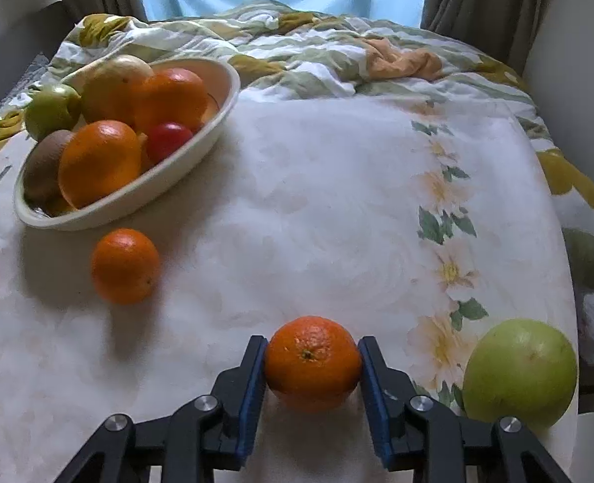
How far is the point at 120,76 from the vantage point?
0.19m

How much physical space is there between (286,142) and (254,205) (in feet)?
0.19

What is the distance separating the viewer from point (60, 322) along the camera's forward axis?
0.14 meters

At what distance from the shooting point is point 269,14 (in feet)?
2.77

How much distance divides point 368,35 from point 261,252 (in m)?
0.83

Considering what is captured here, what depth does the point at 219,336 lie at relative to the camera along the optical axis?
0.439ft

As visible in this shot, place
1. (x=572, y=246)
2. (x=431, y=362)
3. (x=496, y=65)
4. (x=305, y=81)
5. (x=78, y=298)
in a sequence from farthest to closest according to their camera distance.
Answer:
(x=496, y=65), (x=305, y=81), (x=572, y=246), (x=78, y=298), (x=431, y=362)

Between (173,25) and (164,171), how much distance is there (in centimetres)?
88.6

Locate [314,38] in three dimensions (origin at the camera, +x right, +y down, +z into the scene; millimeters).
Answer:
(44, -592, 745)

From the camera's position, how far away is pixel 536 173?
0.17 metres

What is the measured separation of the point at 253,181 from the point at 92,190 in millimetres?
99

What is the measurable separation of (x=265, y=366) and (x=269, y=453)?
0.04 metres

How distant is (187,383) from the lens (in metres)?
0.12

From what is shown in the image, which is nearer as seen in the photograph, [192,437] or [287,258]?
[192,437]

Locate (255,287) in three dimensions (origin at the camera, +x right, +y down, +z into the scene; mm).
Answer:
(-20, 22, 147)

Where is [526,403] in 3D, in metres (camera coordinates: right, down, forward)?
(0.080, 0.054, 0.072)

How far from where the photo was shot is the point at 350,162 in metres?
0.19

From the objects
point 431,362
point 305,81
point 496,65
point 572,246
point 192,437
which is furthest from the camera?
point 496,65

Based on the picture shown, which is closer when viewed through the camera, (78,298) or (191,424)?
(191,424)

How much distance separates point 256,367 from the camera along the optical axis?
92mm

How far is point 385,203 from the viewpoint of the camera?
0.17 meters

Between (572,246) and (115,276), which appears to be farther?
(572,246)

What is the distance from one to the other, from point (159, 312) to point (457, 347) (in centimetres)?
14.8
